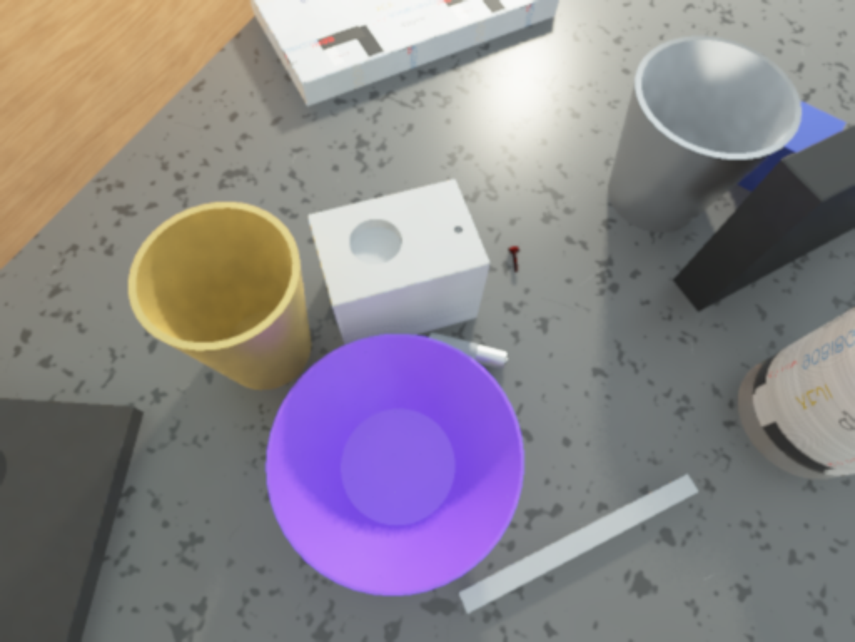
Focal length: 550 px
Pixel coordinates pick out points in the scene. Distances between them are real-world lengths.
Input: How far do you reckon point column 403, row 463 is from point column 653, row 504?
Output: 12.9cm.
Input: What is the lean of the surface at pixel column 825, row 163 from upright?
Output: 90 deg.
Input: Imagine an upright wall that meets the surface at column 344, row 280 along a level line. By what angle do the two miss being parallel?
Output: 90 deg.
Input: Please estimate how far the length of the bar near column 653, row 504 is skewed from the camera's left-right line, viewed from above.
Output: 25 deg.
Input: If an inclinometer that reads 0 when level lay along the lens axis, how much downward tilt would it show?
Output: 66 deg.
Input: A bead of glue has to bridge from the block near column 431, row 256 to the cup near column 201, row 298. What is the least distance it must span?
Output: 1.1cm.
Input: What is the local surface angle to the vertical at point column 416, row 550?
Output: 40 deg.
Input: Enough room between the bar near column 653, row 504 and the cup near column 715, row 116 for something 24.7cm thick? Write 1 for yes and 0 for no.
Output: 0
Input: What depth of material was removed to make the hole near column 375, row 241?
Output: 0.8cm.
